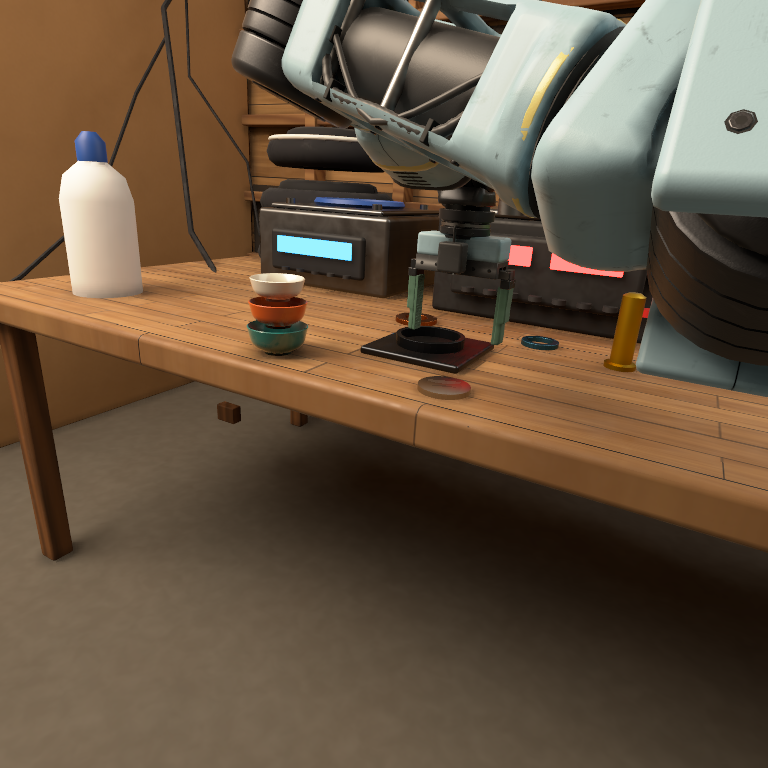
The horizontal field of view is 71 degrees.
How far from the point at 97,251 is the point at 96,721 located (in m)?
0.97

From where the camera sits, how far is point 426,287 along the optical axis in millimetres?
1573

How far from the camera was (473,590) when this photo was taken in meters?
1.47

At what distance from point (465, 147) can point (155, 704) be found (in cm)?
126.0

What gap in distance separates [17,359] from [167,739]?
3.007ft

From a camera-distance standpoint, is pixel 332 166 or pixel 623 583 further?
pixel 332 166

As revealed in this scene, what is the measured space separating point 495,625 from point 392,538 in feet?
1.40

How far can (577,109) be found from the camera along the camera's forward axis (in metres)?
0.20

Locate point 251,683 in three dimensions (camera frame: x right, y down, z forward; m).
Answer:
(-0.289, 0.652, 1.162)

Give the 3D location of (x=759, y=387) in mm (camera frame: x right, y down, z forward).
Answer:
(183, 2, 261)

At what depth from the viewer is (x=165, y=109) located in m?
2.37

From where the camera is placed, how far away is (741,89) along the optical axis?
0.458 ft

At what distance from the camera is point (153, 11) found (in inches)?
87.66

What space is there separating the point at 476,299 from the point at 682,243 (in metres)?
1.04

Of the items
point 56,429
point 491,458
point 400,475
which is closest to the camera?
point 491,458

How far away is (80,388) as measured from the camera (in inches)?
90.72

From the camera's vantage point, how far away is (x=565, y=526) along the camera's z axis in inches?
70.25

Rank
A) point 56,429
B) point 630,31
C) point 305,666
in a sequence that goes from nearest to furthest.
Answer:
point 630,31 → point 305,666 → point 56,429

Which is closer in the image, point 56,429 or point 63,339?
point 63,339

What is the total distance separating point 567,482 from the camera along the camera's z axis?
61.9cm

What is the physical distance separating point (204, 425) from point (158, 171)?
1.16m

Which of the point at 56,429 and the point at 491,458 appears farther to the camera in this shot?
the point at 56,429

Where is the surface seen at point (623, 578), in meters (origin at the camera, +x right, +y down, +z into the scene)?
(0.697, 0.566, 1.553)
